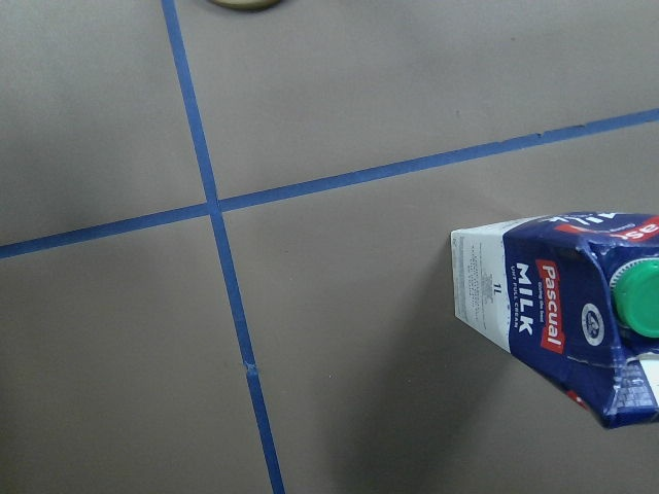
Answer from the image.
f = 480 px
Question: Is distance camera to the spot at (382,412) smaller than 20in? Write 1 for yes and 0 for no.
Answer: 1

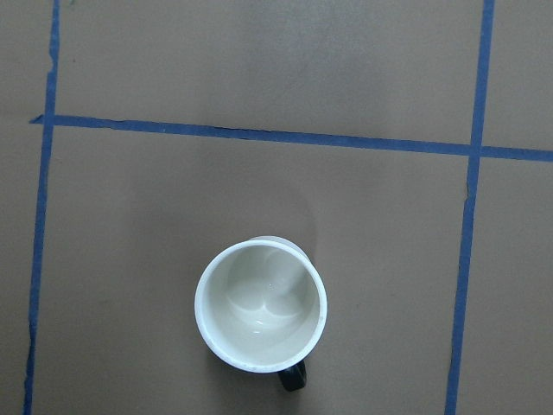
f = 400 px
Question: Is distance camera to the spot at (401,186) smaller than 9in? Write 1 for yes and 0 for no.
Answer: 0

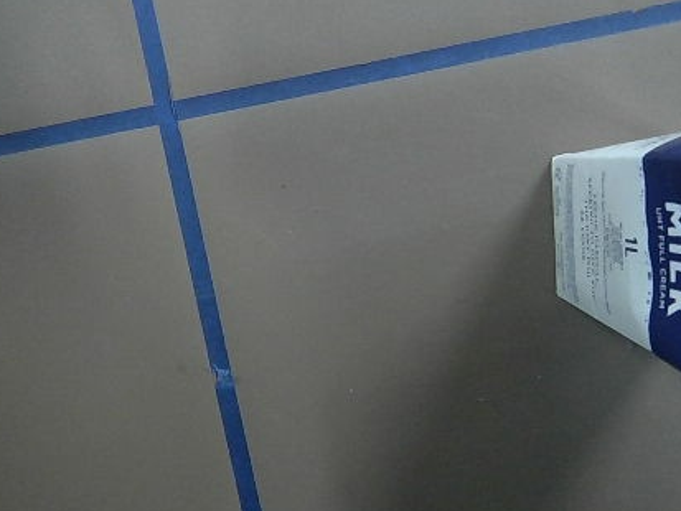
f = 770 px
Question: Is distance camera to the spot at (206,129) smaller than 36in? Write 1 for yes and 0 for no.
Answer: 1

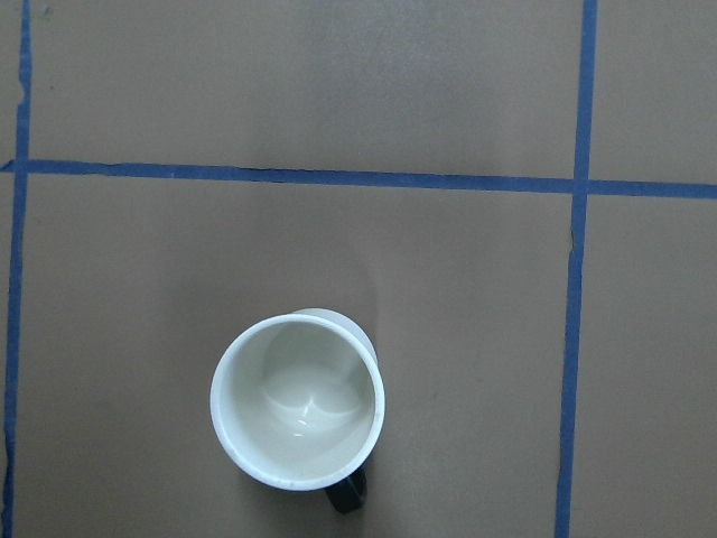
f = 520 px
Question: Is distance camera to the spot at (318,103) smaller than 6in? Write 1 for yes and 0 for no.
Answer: 0

